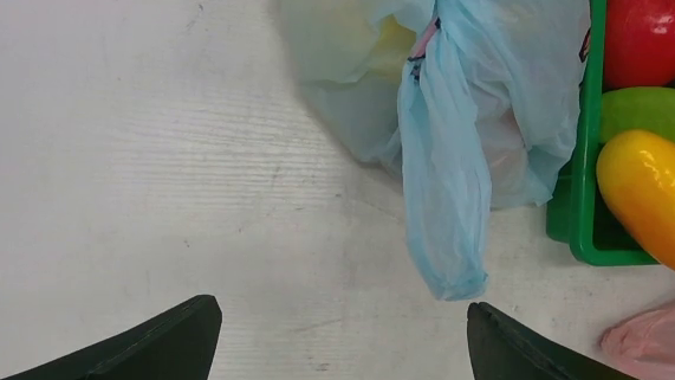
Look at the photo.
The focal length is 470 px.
Q1. If the gripper sweeps from the far right of the camera view to the far left, does it pass the yellow fruit @ (668, 200) before or after passing its current position?
A1. Before.

Q2. If the bag @ (442, 72) gets towed away from the middle of the image, which side goes last, left or right?
A2. Left.

Q3. Would the yellow fruit @ (668, 200) be on the left or right hand side of a person facing the camera head-on?
A3. Left.

